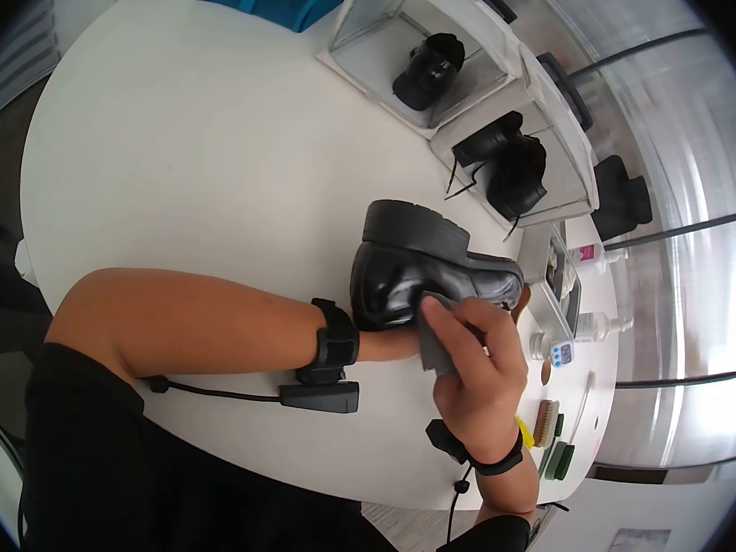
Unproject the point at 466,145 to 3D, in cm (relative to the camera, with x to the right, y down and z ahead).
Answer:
(14.9, -19.7, 37.5)

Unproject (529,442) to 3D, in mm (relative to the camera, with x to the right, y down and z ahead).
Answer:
(329, 330, 425)

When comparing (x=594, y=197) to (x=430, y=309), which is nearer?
(x=430, y=309)

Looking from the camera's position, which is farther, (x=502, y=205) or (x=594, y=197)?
(x=502, y=205)

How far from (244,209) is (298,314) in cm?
12.3

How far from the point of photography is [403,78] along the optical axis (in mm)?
347

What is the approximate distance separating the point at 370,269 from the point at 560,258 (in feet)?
1.629

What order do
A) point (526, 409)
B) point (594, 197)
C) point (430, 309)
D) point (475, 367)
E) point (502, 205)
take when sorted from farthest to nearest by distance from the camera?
point (526, 409) → point (502, 205) → point (594, 197) → point (430, 309) → point (475, 367)

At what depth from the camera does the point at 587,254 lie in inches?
22.39

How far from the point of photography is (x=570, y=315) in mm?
510

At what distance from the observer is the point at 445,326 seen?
18.5cm

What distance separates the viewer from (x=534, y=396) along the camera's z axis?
0.489 m

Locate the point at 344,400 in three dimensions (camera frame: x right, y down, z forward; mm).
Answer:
(-20, 107, 227)

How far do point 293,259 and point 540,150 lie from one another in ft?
1.583

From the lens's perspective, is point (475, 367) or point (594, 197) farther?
point (594, 197)

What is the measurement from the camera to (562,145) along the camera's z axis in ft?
0.892

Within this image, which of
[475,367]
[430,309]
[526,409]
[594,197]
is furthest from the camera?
[526,409]

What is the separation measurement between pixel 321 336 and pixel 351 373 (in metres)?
0.080

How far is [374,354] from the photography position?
234 millimetres

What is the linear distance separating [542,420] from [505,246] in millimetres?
387

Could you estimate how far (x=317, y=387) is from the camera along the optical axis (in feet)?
0.730

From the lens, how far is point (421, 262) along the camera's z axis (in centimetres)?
22.2

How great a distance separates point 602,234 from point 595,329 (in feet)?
4.378
